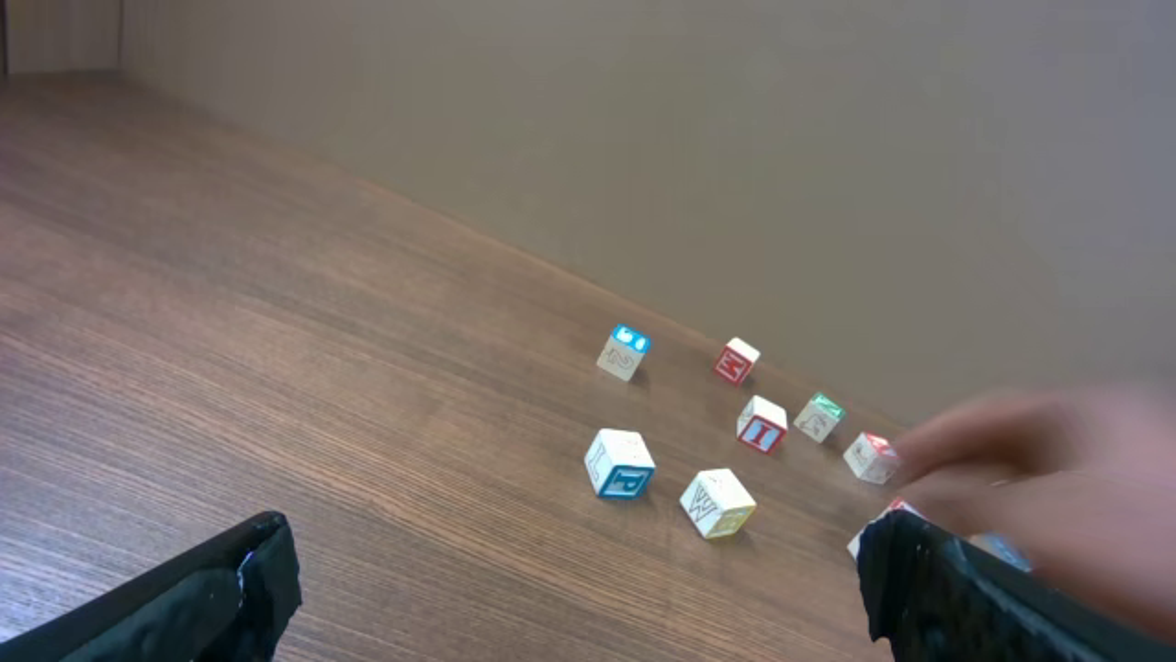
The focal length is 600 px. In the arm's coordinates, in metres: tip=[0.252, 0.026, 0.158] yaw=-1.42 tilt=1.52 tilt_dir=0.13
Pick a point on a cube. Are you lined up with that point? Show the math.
Cube: at (717, 502)
Spot straight below the gripper: below the image
Offset right in the image: about 0.148 m
Offset up in the image: about 0.201 m
Image right, in the arm's axes = (cos(yaw), sin(yaw)) = (cos(-1.42), sin(-1.42)) = (0.150, -0.989)
Image up, in the arm's axes = (-sin(yaw), cos(yaw)) = (0.989, 0.150)
Move = offset right * image right + offset up * image up = 0.148 * (0.150, -0.989) + 0.201 * (0.989, 0.150) = (0.221, -0.116) m
New position = tip + move = (0.252, 0.026) + (0.221, -0.116) = (0.473, -0.090) m
Distance to move = sqrt(0.221^2 + (-0.116)^2) = 0.250 m
Lined up (within 0.02 m)? 0.250 >= 0.02, so no
